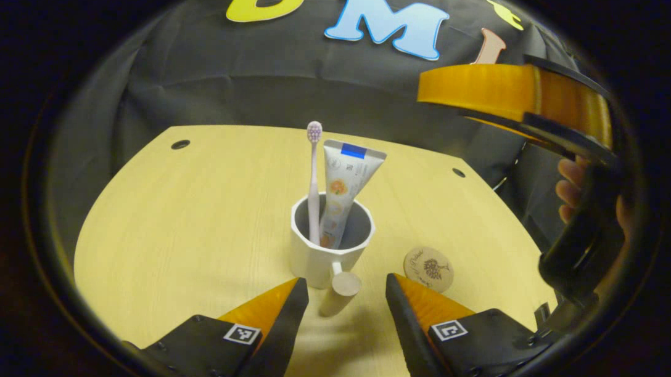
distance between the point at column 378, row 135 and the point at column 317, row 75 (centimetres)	33.2
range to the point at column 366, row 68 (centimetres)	53.7
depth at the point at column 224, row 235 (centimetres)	25.6
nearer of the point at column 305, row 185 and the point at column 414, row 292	point at column 414, row 292
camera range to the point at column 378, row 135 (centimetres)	69.8
